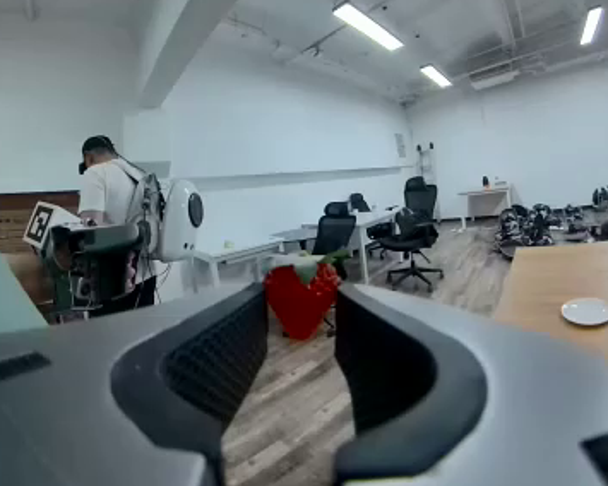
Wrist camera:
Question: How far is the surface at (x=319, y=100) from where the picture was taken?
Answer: It's roughly 356 cm from the lens.

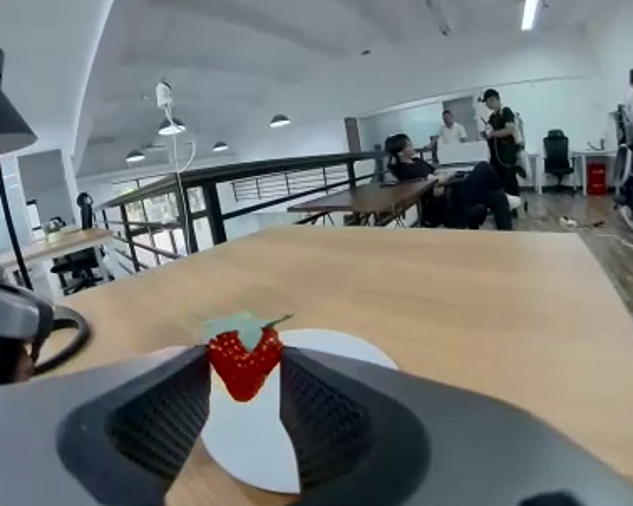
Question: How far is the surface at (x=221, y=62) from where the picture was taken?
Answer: It's roughly 409 cm from the lens.

